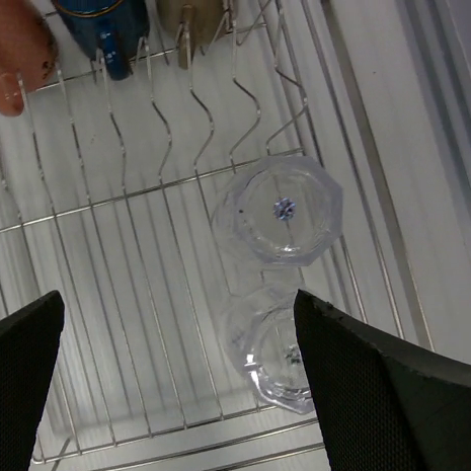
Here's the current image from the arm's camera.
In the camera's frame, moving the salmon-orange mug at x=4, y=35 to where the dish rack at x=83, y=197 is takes 32 mm right, 98 mm down and 86 mm forward.
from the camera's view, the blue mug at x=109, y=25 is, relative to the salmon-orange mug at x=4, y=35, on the right.
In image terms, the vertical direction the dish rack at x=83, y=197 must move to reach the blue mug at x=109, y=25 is up.
